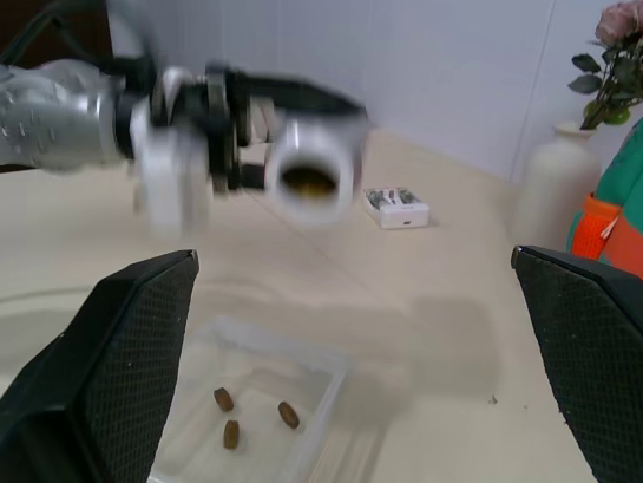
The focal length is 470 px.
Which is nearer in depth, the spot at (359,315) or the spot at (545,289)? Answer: The spot at (545,289)
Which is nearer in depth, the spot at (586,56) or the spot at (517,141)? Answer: The spot at (586,56)
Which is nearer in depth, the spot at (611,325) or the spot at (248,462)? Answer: The spot at (611,325)
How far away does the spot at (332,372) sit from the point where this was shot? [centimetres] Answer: 33.5cm
